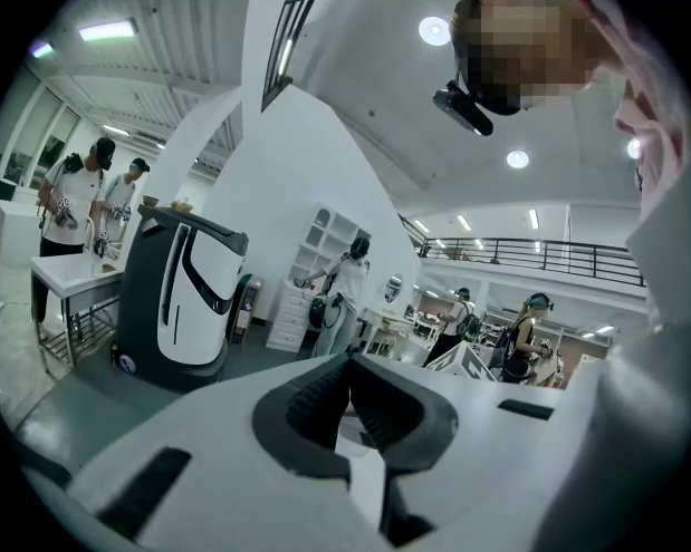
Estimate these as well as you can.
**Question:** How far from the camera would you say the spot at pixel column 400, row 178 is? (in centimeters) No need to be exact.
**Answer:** Approx. 609 centimeters

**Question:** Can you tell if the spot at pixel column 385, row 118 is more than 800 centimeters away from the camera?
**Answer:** No

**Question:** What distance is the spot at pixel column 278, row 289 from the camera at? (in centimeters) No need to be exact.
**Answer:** Approx. 211 centimeters

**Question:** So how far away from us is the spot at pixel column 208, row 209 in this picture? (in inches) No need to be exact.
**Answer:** Approx. 64 inches

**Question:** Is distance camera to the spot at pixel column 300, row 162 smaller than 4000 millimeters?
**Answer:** Yes

